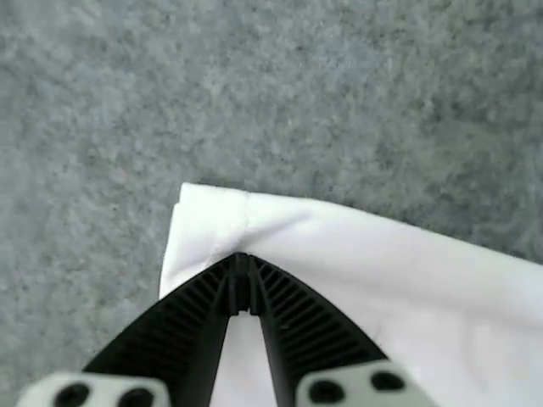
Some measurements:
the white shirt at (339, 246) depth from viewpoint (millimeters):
115
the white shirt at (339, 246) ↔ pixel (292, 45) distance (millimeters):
58
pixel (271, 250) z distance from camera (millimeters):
117
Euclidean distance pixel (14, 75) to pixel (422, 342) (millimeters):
141
